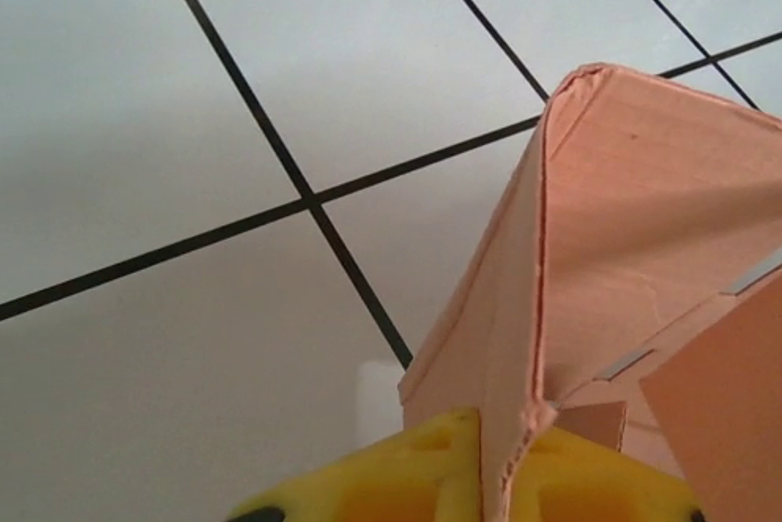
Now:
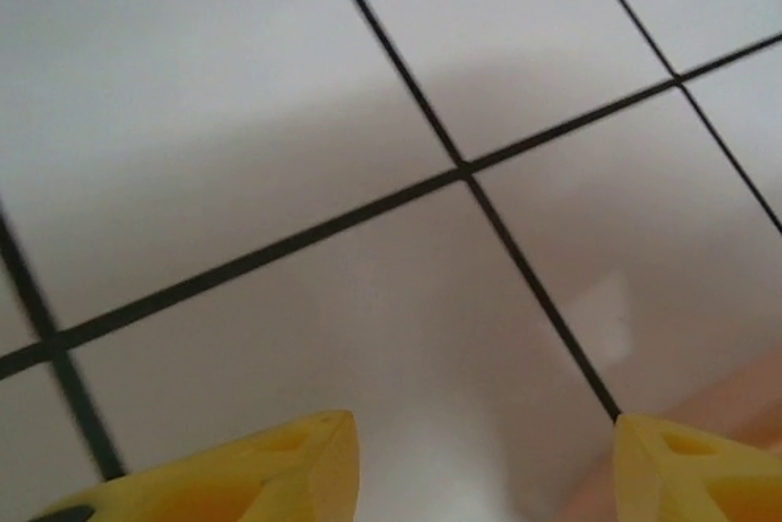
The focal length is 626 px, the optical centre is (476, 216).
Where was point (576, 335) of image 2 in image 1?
[415, 350]
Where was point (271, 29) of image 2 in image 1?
[131, 83]
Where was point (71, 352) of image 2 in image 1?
out of view
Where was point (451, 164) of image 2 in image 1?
[298, 195]
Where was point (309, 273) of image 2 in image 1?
[133, 294]
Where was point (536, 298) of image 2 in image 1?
[374, 316]
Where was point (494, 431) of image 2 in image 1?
[310, 443]
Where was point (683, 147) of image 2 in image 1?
hidden
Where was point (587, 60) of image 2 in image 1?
[457, 97]
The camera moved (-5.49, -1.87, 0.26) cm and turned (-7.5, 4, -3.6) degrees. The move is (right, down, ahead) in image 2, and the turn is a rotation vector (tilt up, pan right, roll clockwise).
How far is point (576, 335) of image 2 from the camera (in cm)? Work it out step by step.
In image 1: (415, 350)
Lens distortion: small
Without the rotation = (415, 350) rotated by (7.5, -4, 3.6) degrees = (366, 262)
Disparity in x = 366 - 576 = -210 px
Pixels from centre = 366 - 476 = -110 px
Depth = (focal length * move right - pixels from centre * move ahead) / disparity = (626 * (-5.49) - (-110) * 0.26) / (-210) = (-3436.74 - (-28.6)) / (-210) = -3408.14 / (-210) = 16.2 cm
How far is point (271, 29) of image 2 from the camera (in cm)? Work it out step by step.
In image 1: (131, 83)
Lens distortion: small
Without the rotation = (131, 83) rotated by (7.5, -4, 3.6) degrees = (68, -39)
Disparity in x = 68 - 271 = -203 px
Pixels from centre = 68 - 476 = -408 px
Depth = (focal length * move right - pixels from centre * move ahead) / disparity = (626 * (-5.49) - (-408) * 0.26) / (-203) = (-3436.74 - (-106.08)) / (-203) = -3330.66 / (-203) = 16.4 cm
